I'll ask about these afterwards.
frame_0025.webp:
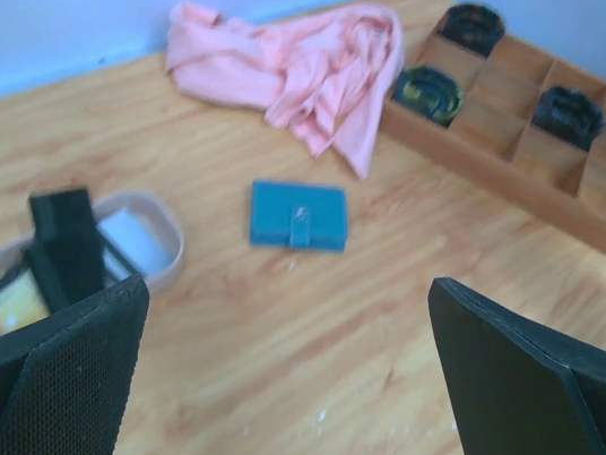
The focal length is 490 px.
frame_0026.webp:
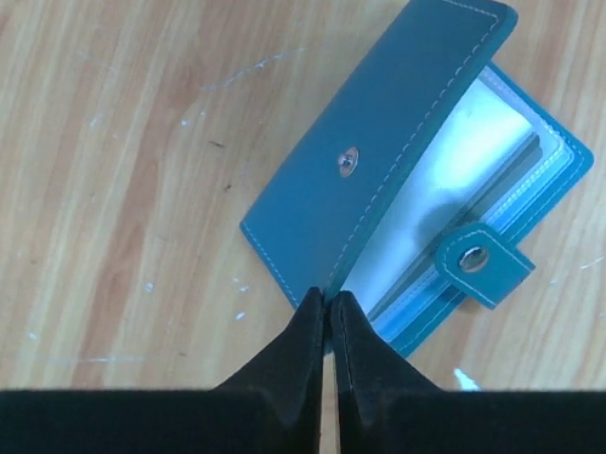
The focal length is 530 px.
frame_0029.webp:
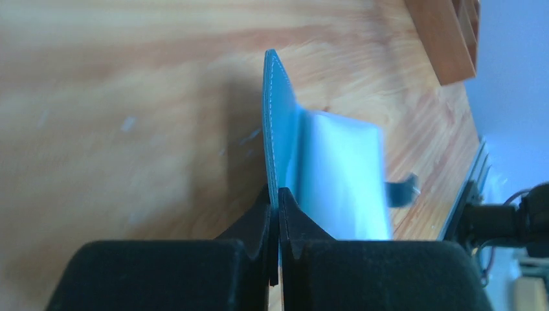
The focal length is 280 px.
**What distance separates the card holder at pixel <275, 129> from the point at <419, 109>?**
31.3 centimetres

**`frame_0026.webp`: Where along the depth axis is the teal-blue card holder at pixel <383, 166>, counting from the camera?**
12.7 centimetres

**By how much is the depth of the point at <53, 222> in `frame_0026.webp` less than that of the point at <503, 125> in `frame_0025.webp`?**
41.2 centimetres

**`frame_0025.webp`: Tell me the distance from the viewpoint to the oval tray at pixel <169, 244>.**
47.9 centimetres

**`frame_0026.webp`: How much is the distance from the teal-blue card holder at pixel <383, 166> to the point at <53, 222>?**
16.2 centimetres

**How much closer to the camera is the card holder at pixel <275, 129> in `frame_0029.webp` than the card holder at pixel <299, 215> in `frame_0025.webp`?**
39.5 centimetres

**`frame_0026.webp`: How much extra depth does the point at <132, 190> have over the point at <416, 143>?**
10.1 centimetres

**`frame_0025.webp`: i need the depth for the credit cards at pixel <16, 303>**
41.8 centimetres

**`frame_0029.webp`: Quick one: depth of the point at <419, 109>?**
37.3 centimetres

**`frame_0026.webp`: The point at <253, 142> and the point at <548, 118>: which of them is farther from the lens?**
The point at <253, 142>

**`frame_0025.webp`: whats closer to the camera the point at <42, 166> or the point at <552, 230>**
The point at <42, 166>

